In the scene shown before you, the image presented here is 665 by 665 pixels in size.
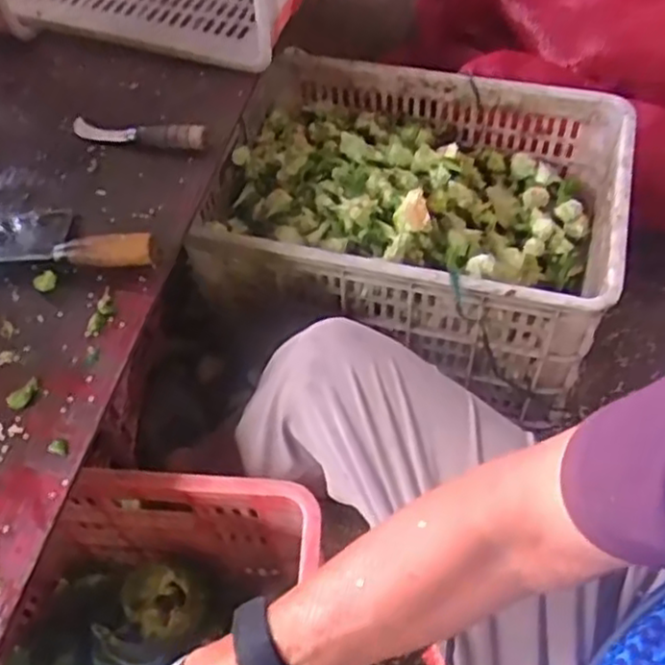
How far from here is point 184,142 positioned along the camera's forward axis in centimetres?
82.8

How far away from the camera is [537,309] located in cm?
79.9

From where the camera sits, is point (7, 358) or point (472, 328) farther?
point (472, 328)

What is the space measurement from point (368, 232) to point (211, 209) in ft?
0.738

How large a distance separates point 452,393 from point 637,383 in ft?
1.812

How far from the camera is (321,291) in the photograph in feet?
2.872

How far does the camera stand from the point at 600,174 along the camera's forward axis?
101.6cm

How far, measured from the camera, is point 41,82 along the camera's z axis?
3.188ft

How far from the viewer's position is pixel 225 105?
0.885 metres

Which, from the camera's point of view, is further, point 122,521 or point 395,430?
point 122,521

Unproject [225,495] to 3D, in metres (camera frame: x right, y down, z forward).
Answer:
(-0.100, 0.152, 0.668)

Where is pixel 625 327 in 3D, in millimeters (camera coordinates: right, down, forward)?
(441, -8, 1080)

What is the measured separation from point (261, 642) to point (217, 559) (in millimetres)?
417

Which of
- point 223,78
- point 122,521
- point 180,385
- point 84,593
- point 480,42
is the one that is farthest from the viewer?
point 480,42

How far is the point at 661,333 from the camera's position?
106.0cm

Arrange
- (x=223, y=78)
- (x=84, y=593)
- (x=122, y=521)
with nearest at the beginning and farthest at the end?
(x=122, y=521)
(x=84, y=593)
(x=223, y=78)

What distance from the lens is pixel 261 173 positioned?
97.6 centimetres

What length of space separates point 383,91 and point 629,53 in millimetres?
463

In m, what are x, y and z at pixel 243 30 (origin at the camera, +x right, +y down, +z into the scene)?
(-0.116, -0.395, 0.937)

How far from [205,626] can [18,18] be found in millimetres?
810

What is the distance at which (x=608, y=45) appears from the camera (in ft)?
3.801

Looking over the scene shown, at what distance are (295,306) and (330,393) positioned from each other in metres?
0.378

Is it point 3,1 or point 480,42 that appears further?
point 480,42
